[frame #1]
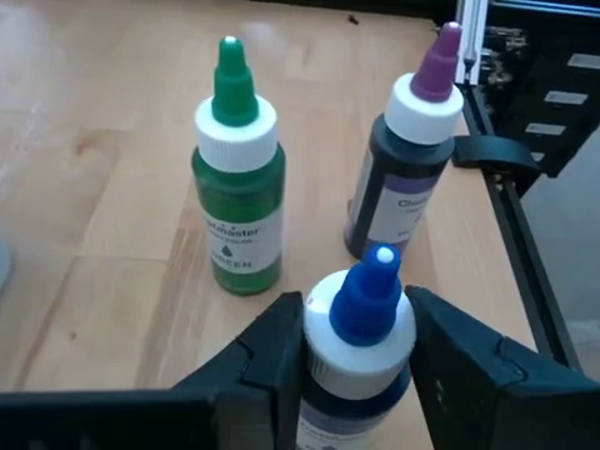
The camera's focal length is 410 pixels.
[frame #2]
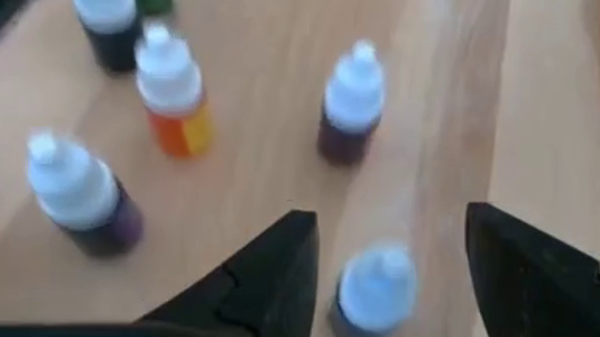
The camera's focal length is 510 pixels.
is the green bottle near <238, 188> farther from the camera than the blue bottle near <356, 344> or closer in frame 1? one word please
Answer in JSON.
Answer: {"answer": "farther"}
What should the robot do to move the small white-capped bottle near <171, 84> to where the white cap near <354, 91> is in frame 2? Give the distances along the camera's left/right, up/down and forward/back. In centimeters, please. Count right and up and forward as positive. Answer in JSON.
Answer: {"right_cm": 5.0, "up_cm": -0.1, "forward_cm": 0.3}
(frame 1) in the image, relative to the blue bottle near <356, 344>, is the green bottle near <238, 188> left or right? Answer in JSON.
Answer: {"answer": "left"}
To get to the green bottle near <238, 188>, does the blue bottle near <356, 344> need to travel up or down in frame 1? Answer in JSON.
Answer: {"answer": "up"}
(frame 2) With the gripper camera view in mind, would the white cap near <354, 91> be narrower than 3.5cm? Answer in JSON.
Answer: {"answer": true}
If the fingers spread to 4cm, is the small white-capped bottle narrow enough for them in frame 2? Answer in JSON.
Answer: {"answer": true}
